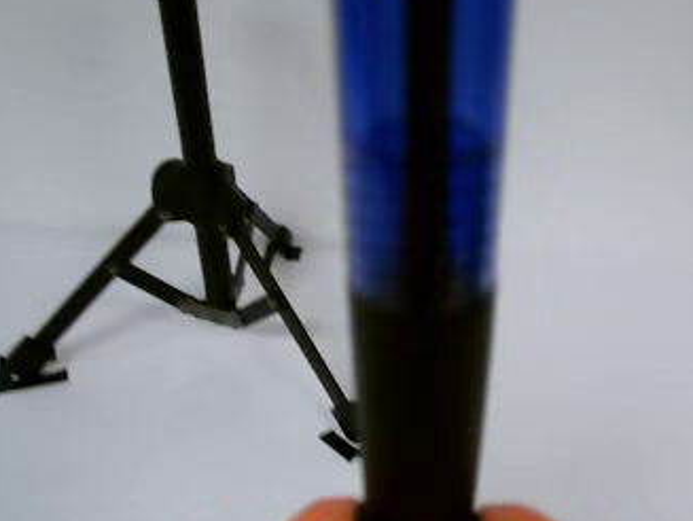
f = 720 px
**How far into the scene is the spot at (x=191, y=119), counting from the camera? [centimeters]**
Approximately 32.2 centimeters

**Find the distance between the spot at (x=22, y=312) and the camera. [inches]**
Approximately 16.6 inches

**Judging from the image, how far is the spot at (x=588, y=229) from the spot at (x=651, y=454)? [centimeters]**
Approximately 16.9 centimeters

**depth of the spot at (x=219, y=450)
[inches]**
Approximately 13.5 inches

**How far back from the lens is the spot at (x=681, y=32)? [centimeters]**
Approximately 39.5 centimeters

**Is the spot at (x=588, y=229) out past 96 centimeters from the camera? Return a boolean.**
False

